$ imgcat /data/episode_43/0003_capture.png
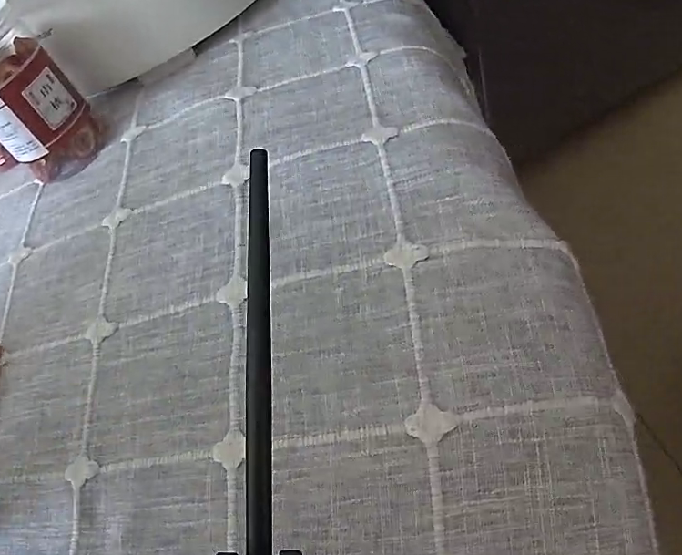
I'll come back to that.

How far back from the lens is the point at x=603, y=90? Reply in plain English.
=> The depth is 59 centimeters.
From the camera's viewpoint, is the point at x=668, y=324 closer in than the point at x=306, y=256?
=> no
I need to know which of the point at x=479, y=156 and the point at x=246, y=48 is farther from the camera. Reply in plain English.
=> The point at x=246, y=48 is the more distant one.
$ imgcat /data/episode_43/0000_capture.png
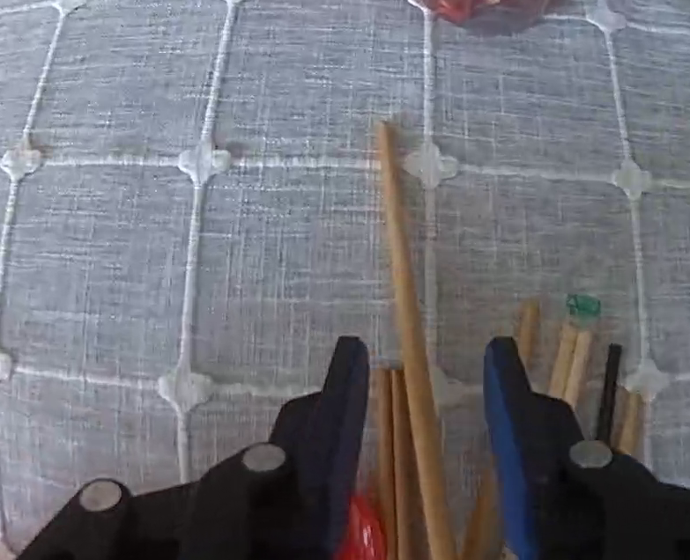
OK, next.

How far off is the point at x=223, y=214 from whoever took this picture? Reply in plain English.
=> Approximately 17 centimeters.
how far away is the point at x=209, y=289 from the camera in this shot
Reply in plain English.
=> Estimated at 16 centimeters.
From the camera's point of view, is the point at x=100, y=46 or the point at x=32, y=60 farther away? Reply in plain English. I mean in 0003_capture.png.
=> The point at x=100, y=46 is deeper.
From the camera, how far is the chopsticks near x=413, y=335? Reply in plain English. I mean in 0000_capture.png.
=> 16 centimeters.
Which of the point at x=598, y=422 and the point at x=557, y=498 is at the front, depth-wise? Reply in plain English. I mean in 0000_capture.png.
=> That's the point at x=557, y=498.
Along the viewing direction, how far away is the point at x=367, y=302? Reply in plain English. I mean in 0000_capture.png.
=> The point at x=367, y=302 sits about 16 centimeters away.
